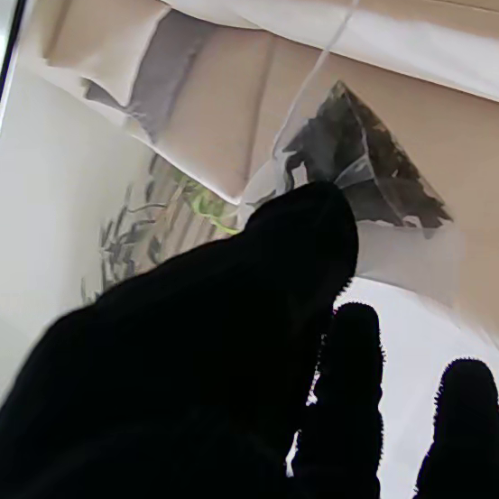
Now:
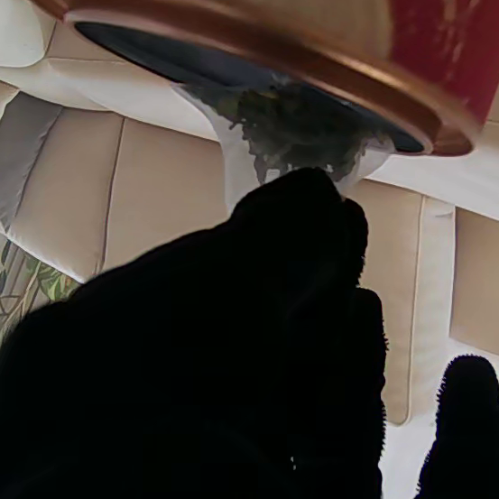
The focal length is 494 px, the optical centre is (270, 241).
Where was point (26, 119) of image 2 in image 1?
[176, 36]
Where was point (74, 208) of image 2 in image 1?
[218, 127]
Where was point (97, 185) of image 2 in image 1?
[241, 105]
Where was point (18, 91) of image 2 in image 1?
[169, 8]
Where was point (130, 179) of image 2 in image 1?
[276, 101]
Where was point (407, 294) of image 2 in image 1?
out of view
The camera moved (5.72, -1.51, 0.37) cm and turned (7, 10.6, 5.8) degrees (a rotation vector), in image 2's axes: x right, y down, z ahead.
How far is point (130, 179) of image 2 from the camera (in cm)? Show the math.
Match in image 1: (276, 101)
Lens distortion: small
Corrected for the turn = (276, 101) rotated by (-7, -10.6, -5.8) degrees = (174, 167)
Parallax in x = 174 - 130 = 44 px
Pixels from centre = 174 - 270 = -96 px
Depth = (focal length * move right - pixels from centre * move ahead) / parallax = (494 * 5.72 - (-96) * 0.37) / 44 = (2825.68 - (-35.52)) / 44 = 2861.2 / 44 = 65.0 cm
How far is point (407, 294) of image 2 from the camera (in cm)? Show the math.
Match in image 1: out of view, so can't triangulate
Estimated depth: about 47.7 cm
